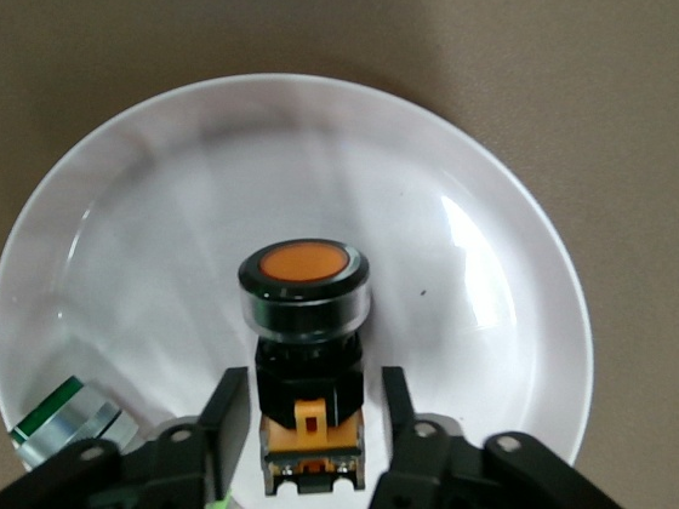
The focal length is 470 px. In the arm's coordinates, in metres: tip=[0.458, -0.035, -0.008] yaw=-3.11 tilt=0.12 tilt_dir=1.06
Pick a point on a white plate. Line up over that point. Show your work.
White plate: at (130, 241)
Where the gripper would land: (313, 390)
Gap right in the image ≈ -0.057 m
Gap up in the image ≈ 0.055 m
Image right, in the arm's axes = (cos(yaw), sin(yaw)) = (cos(-3.11), sin(-3.11)) = (-1.000, -0.032)
Image up, in the arm's axes = (-sin(yaw), cos(yaw)) = (0.032, -1.000)
Move = gap right × image right + gap up × image up = -0.057 × (-1.000, -0.032) + 0.055 × (0.032, -1.000) = (0.059, -0.053) m
Target = tip + move = (0.458, -0.035) + (0.059, -0.053) = (0.517, -0.088) m
Distance to move = √(0.059² + (-0.053)²) = 0.079 m
Already lined up (within 0.02 m)? 0.079 ≥ 0.02, so no
